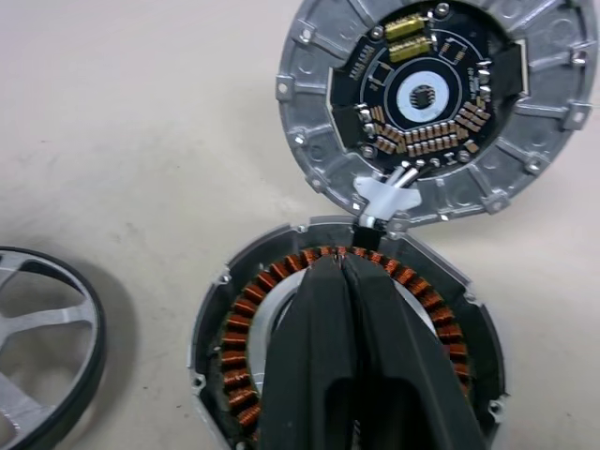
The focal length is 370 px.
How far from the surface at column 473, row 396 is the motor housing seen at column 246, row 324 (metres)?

0.073 m.

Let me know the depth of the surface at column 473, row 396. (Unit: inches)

4.2 in.

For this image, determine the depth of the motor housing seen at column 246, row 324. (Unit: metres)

0.123 m.

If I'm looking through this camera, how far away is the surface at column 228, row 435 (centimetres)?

9.8 cm.

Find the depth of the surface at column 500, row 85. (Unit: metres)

0.116 m.

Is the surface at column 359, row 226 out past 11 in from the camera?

Nope.

